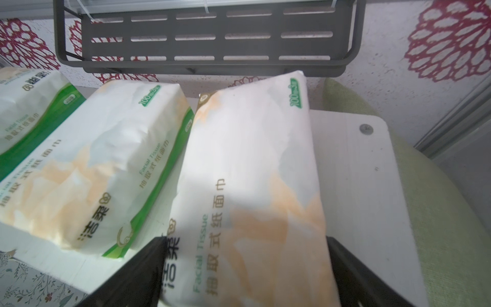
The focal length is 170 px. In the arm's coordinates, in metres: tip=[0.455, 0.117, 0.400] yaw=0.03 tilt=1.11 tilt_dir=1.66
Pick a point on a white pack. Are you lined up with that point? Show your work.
White pack: pixel (79, 193)
Going straight down, the gripper lands at: (250, 258)
Offset right in the image ≈ -0.099 m
Offset up in the image ≈ 0.025 m
Image right, in the arm's axes = (cos(yaw), sin(yaw)) = (cos(0.03), sin(0.03)) = (1.000, 0.030)
Image up, in the arm's axes = (-sin(yaw), cos(yaw)) = (-0.030, 1.000)
Move = offset right * image right + offset up * image up = -0.099 * (1.000, 0.030) + 0.025 * (-0.030, 1.000) = (-0.100, 0.022) m
New position = tip + move = (0.455, 0.117) + (-0.100, 0.022) = (0.355, 0.139) m
Length of the move = sqrt((-0.100)^2 + 0.022^2) = 0.102 m
Lined up (within 0.02 m)? 0.102 >= 0.02, so no
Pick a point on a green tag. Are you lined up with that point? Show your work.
Green tag: pixel (145, 100)
Going straight down, the gripper lands at: (250, 258)
Offset right in the image ≈ -0.082 m
Offset up in the image ≈ 0.102 m
Image right, in the arm's axes = (cos(yaw), sin(yaw)) = (cos(0.03), sin(0.03)) = (1.000, 0.030)
Image up, in the arm's axes = (-sin(yaw), cos(yaw)) = (-0.030, 1.000)
Move = offset right * image right + offset up * image up = -0.082 * (1.000, 0.030) + 0.102 * (-0.030, 1.000) = (-0.085, 0.100) m
New position = tip + move = (0.455, 0.117) + (-0.085, 0.100) = (0.370, 0.217) m
Length of the move = sqrt((-0.085)^2 + 0.100^2) = 0.131 m
Lined up (within 0.02 m)? 0.131 >= 0.02, so no
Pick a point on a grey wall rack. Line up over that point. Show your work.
Grey wall rack: pixel (270, 39)
Going straight down, the gripper lands at: (250, 258)
Offset right in the image ≈ 0.037 m
Offset up in the image ≈ 0.273 m
Image right, in the arm's axes = (cos(yaw), sin(yaw)) = (cos(0.03), sin(0.03)) = (1.000, 0.030)
Image up, in the arm's axes = (-sin(yaw), cos(yaw)) = (-0.030, 1.000)
Move = offset right * image right + offset up * image up = 0.037 * (1.000, 0.030) + 0.273 * (-0.030, 1.000) = (0.029, 0.274) m
New position = tip + move = (0.455, 0.117) + (0.029, 0.274) = (0.484, 0.391) m
Length of the move = sqrt(0.029^2 + 0.274^2) = 0.276 m
Lined up before moving (within 0.02 m)? 0.276 >= 0.02, so no
